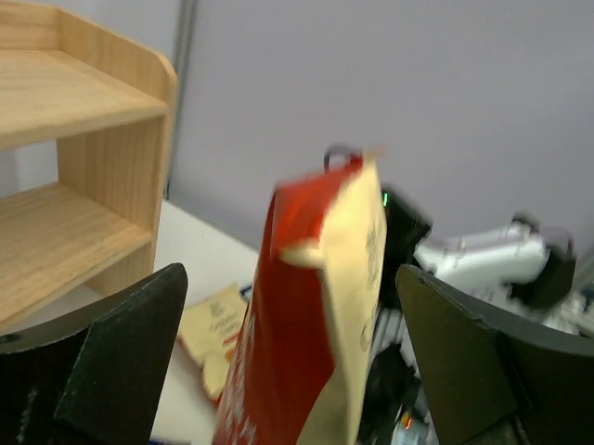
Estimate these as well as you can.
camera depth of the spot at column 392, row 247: 382 mm
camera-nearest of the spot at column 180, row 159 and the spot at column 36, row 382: the spot at column 36, row 382
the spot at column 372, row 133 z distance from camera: 800 mm
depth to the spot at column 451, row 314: 99 mm
